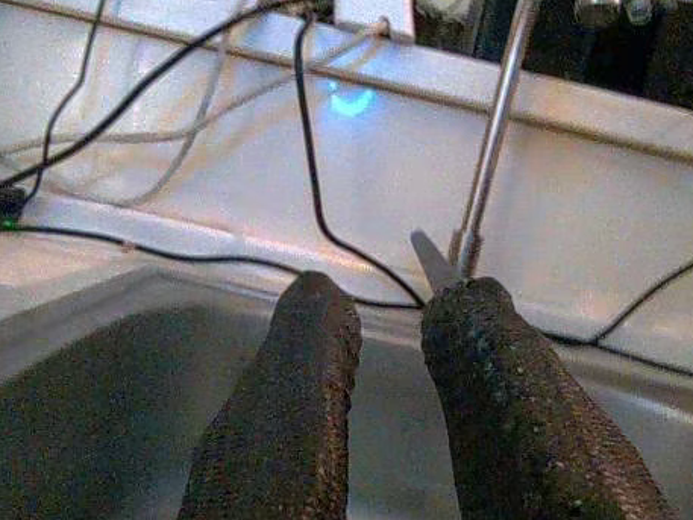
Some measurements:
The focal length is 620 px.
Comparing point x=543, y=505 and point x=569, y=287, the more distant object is point x=569, y=287.
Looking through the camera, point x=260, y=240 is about 0.574 m away.
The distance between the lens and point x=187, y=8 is 0.532 m.
